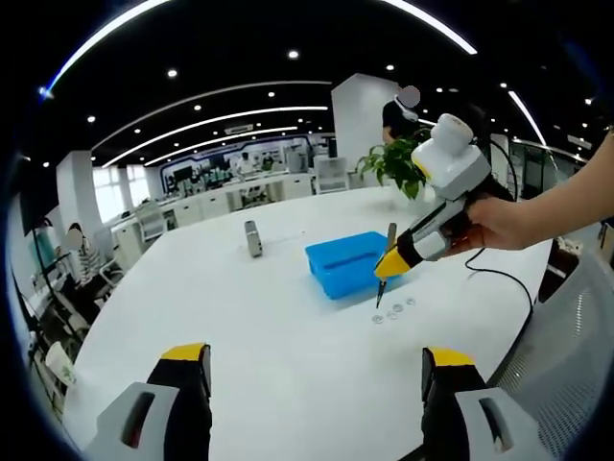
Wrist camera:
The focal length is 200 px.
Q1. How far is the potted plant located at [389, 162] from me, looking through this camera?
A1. 68.2 cm

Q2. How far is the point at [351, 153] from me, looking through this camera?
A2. 326.0 cm

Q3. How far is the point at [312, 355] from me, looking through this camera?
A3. 23.2 cm

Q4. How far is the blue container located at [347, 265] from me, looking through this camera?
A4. 41.7 cm

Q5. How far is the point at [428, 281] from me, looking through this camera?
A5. 33.7 cm

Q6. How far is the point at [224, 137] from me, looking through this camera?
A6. 448.3 cm

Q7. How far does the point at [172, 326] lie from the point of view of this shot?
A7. 28.0 cm

